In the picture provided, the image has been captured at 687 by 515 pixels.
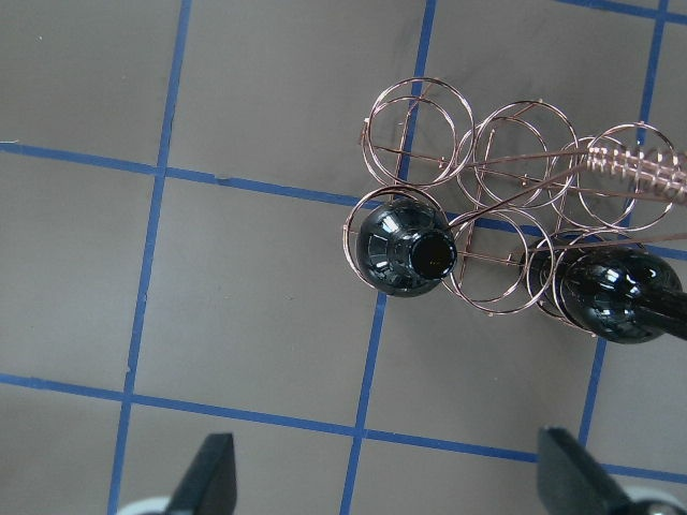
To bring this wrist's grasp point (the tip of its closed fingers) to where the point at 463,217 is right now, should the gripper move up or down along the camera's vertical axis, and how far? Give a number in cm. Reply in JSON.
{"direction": "up", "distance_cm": 9.7}

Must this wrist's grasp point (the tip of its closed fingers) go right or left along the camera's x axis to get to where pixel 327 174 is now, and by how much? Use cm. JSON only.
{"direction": "left", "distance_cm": 3.3}

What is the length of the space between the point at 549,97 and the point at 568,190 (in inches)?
3.86

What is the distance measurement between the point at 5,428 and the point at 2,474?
0.051m

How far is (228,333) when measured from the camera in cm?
51.6

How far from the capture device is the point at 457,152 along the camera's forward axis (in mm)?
496

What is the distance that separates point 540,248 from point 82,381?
1.583 feet

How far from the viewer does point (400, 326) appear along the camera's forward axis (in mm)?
520

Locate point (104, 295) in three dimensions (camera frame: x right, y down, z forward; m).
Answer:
(-0.253, 0.043, 0.511)

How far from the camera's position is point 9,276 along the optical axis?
50.8 cm

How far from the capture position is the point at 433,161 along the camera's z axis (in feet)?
1.672

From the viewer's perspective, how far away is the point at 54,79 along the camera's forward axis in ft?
1.631

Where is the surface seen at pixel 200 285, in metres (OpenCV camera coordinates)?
(-0.155, 0.033, 0.513)

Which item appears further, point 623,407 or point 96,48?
point 623,407

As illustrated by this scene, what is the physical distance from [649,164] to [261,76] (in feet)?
1.303

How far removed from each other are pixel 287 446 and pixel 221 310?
16.0 cm

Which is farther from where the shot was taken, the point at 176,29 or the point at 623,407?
the point at 623,407

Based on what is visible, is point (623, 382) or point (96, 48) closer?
point (96, 48)

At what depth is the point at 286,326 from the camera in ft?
1.697

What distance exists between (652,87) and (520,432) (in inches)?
15.22

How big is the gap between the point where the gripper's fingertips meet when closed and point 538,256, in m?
0.360

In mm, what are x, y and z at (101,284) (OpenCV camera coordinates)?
(-256, 32, 511)

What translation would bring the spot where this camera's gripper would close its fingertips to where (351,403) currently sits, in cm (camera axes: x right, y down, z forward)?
(-0.9, 9.8, 36.4)

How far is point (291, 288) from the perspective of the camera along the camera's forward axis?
51.5 centimetres

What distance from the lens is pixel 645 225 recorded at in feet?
1.659
